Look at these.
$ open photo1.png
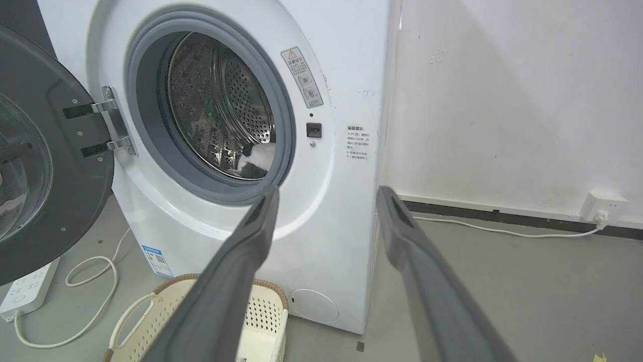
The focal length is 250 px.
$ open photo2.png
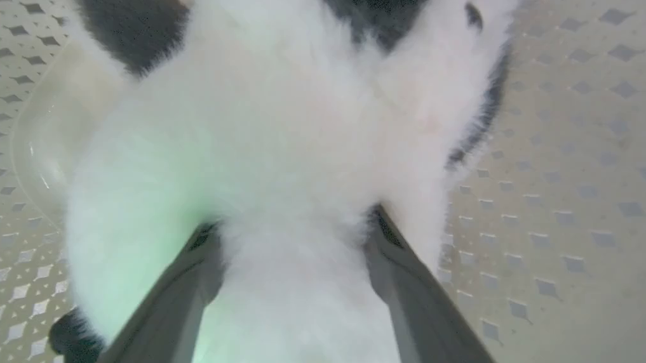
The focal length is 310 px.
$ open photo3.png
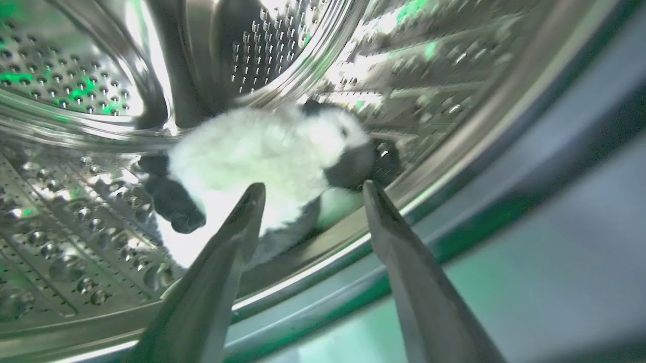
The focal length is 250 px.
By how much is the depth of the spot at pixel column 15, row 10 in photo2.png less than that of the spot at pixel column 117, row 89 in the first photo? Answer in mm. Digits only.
324

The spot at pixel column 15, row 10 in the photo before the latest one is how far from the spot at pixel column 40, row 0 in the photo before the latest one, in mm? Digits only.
13

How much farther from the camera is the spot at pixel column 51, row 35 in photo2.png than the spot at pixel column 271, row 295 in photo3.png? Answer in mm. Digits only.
25

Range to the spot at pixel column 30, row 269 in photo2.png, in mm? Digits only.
159

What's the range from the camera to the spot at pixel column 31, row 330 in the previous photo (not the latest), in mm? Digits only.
140

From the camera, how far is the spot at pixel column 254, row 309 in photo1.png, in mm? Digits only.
561

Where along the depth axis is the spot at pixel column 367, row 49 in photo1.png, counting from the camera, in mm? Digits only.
291

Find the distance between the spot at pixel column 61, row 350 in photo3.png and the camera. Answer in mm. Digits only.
105

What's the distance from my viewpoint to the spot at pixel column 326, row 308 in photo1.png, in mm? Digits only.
559

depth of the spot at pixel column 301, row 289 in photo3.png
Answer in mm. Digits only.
120

